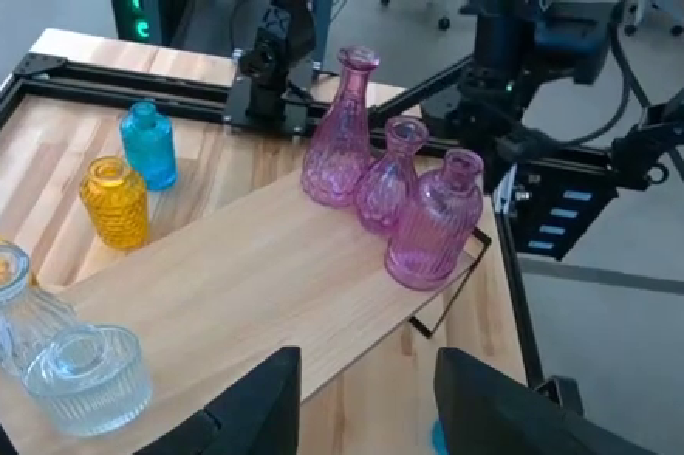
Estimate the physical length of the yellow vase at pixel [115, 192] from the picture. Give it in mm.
109
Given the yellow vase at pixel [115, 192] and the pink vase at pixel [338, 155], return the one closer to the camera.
pink vase
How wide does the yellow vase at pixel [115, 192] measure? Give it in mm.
64
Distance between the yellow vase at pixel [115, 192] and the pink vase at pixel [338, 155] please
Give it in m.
0.258
